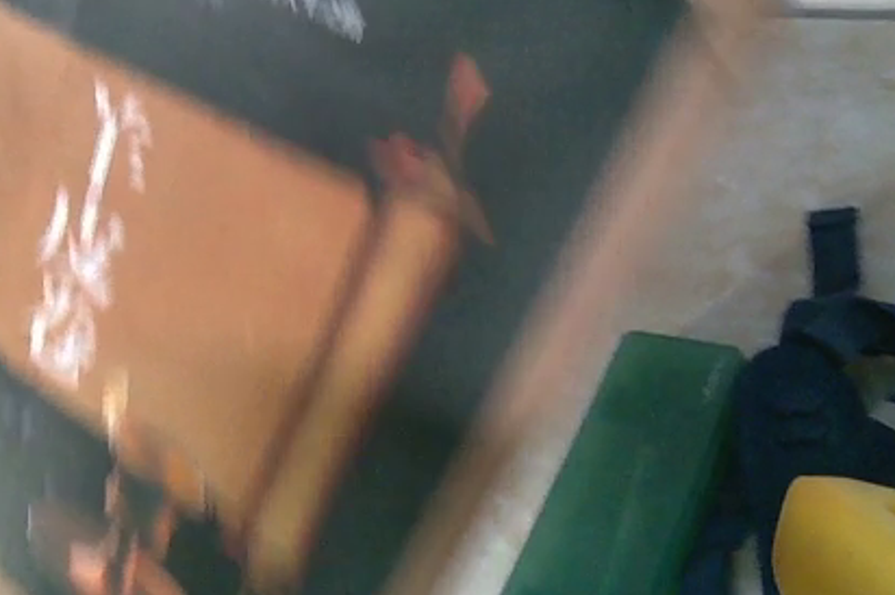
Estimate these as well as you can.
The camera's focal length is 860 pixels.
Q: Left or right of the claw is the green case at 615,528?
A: right
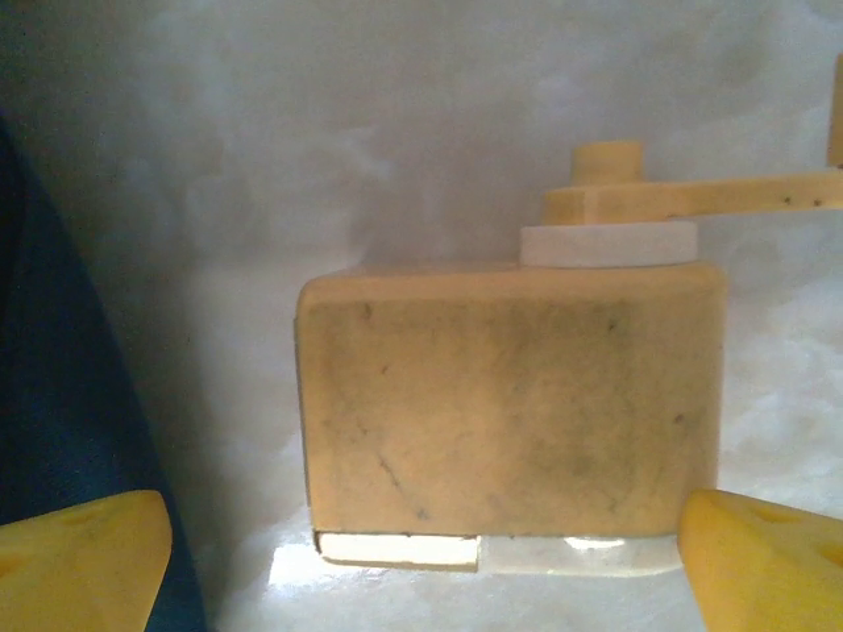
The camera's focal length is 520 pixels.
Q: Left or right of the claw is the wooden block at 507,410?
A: right
